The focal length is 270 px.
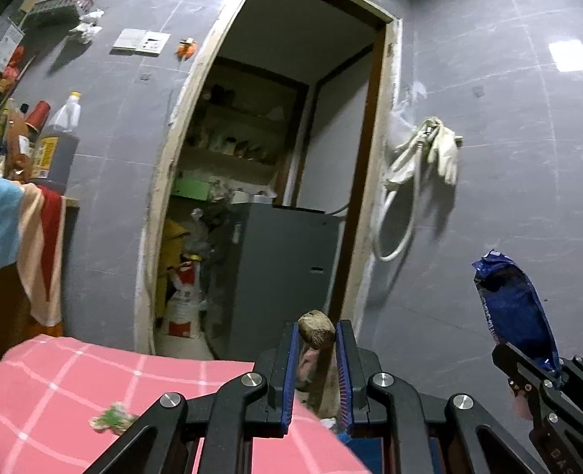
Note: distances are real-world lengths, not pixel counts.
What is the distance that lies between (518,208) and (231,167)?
1856 mm

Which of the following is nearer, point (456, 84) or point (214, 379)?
point (214, 379)

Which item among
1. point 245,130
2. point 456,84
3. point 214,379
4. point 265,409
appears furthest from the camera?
point 245,130

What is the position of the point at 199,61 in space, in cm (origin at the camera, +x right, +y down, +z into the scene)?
(-28.7, -53.6, 64.7)

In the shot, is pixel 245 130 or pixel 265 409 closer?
pixel 265 409

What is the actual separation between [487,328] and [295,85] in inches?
88.35

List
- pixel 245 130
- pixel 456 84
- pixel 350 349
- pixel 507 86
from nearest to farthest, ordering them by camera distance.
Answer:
pixel 350 349
pixel 507 86
pixel 456 84
pixel 245 130

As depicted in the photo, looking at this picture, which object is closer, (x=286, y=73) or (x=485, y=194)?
(x=485, y=194)

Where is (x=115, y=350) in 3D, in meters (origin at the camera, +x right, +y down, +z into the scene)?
(-0.306, 0.183, 0.350)

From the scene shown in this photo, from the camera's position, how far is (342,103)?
160.1 cm

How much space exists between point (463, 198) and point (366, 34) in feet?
4.408

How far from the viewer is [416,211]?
0.891m

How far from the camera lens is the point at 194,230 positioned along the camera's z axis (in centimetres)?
163.4

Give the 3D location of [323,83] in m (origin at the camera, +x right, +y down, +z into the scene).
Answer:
(0.237, -1.273, 1.931)

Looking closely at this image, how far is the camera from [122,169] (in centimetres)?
59.1

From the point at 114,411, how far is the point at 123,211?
54.0 centimetres

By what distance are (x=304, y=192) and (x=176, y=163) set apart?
125.8 cm

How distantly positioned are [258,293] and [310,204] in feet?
2.655

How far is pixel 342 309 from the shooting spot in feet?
3.150

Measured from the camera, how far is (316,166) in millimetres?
1771

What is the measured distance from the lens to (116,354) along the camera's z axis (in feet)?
1.106

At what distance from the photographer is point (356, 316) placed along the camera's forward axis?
932 mm

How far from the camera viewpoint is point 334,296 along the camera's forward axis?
1021 mm
